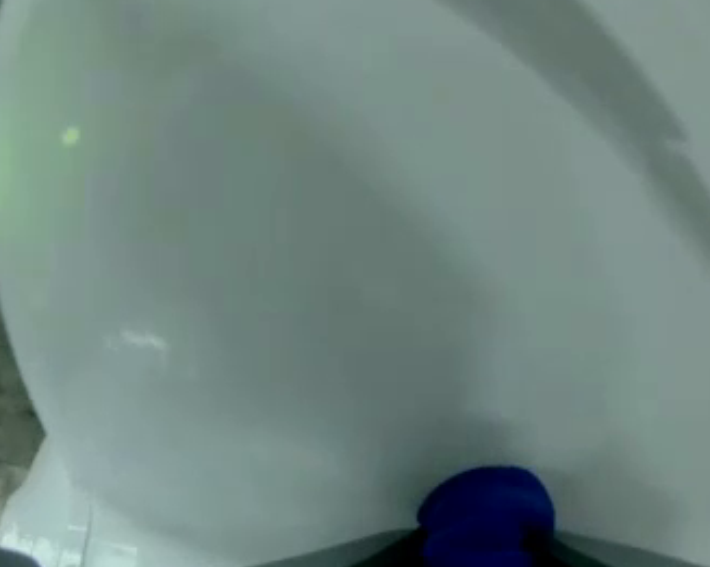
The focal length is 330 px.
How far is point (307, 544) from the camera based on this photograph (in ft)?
0.271

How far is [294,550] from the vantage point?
8.3 cm

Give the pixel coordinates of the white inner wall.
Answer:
[489,220]

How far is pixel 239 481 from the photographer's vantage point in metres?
0.089

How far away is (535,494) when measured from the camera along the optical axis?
7.2cm

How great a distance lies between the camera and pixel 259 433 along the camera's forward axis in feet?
0.294

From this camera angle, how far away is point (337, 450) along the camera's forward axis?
8.5 centimetres

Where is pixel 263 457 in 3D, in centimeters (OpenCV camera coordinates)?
(-2.9, 4.7, 8.9)

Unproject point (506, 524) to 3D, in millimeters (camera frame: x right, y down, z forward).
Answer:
(40, 69, 70)

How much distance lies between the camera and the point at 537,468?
72 mm

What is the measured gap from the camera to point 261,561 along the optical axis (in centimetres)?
8.5
